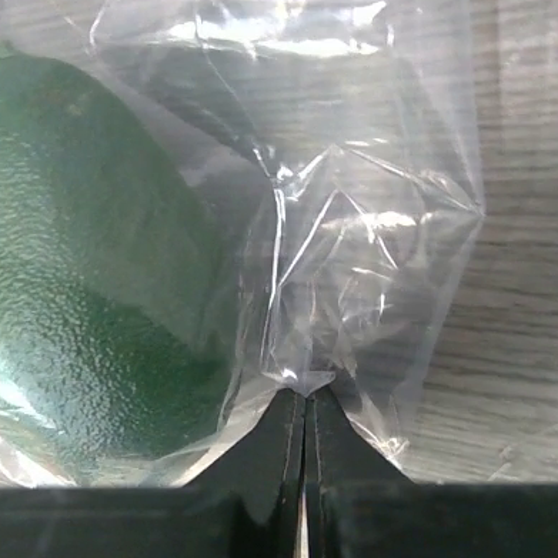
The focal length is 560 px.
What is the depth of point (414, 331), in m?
0.13
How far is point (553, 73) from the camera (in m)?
0.10
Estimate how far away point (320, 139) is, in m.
0.12
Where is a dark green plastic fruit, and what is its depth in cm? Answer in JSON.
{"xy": [84, 263], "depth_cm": 10.3}
